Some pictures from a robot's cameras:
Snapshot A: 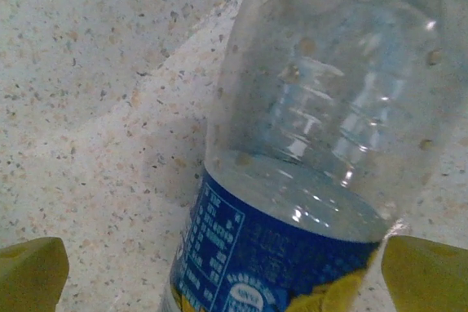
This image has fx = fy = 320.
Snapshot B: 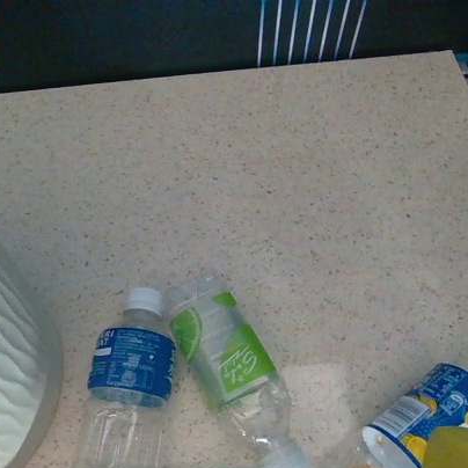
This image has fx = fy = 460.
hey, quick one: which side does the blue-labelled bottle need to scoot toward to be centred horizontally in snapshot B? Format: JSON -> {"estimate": "right"}
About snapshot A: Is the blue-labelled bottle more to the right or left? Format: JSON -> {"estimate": "right"}
